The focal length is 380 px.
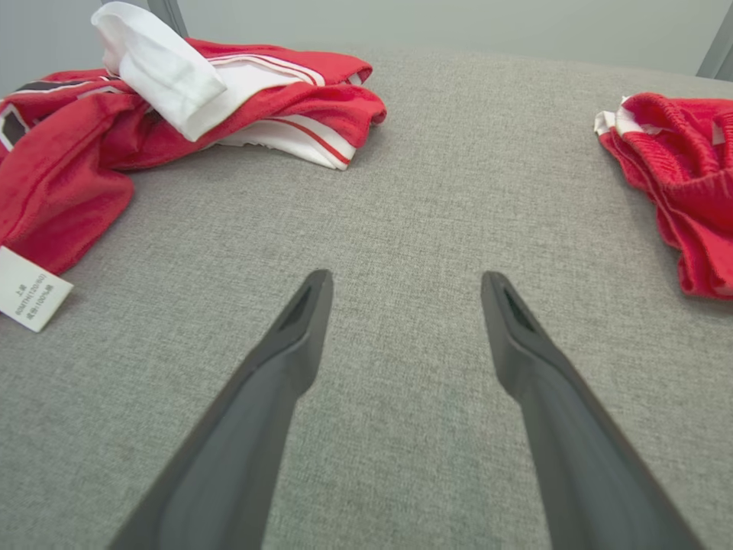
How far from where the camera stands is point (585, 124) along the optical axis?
0.789 feet

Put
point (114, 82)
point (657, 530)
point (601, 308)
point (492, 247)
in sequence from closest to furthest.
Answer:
point (657, 530)
point (601, 308)
point (492, 247)
point (114, 82)

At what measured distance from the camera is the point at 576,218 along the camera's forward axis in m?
0.184

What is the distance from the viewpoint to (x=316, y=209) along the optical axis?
0.666 feet

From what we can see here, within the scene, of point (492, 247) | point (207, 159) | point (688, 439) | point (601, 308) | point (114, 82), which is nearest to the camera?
point (688, 439)

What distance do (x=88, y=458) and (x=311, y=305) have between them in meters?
0.120

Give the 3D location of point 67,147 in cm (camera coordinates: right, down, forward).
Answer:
(-14.0, -6.0, 17.7)

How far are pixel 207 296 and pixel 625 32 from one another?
0.708 metres

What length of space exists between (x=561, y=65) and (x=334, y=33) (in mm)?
482

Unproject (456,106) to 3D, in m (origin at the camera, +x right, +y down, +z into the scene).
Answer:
(0.066, -0.123, 0.265)

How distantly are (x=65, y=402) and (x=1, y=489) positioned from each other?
36 mm

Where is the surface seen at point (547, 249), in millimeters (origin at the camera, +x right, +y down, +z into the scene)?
(87, -12, 173)

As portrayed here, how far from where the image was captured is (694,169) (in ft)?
0.545

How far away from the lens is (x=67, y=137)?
0.178 meters

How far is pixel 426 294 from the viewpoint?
6.48 inches

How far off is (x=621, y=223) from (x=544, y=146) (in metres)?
0.073

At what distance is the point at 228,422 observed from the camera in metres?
0.065

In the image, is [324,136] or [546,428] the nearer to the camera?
[546,428]

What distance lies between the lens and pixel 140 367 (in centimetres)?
15.9

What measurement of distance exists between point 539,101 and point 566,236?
0.474ft

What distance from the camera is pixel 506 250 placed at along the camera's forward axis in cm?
17.5

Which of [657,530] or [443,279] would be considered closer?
[657,530]
